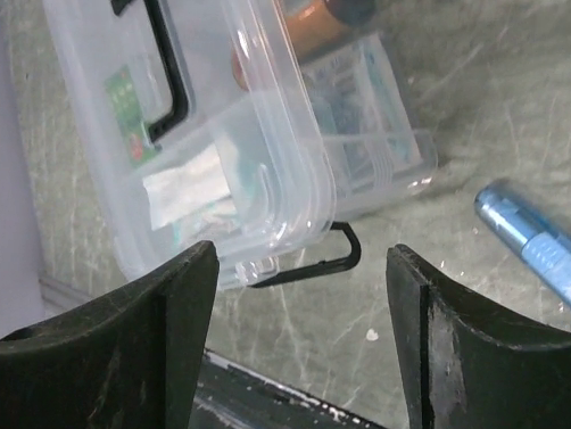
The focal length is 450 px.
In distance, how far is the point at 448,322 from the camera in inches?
3.05

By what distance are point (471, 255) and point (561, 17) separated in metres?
0.136

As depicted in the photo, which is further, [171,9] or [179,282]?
[171,9]

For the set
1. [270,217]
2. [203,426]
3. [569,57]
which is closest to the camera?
[270,217]

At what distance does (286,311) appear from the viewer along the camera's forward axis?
0.388 meters

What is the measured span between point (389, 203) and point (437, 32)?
0.357ft

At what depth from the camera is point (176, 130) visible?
0.212 m

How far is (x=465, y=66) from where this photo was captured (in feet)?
0.787

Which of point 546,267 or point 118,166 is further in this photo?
point 118,166

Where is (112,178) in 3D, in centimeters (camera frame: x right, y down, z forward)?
(-10.6, -2.2, 28.0)

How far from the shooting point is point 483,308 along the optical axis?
0.084 meters

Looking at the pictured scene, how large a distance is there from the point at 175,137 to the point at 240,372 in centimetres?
30.6

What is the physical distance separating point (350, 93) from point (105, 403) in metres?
0.216

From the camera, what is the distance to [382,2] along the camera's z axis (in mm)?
267

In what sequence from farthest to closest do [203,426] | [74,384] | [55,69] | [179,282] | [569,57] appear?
[55,69]
[203,426]
[569,57]
[179,282]
[74,384]

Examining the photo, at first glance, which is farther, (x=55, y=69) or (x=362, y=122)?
(x=55, y=69)

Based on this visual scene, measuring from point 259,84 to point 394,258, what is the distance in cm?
9.2

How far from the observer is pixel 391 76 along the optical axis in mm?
253

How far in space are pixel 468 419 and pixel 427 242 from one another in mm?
223

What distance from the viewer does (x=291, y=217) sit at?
0.176 m

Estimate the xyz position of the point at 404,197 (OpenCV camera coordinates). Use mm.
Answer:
(77, -11, 283)

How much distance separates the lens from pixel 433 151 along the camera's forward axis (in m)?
0.258

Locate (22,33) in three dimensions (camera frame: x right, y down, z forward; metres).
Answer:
(-0.389, -0.268, 0.676)
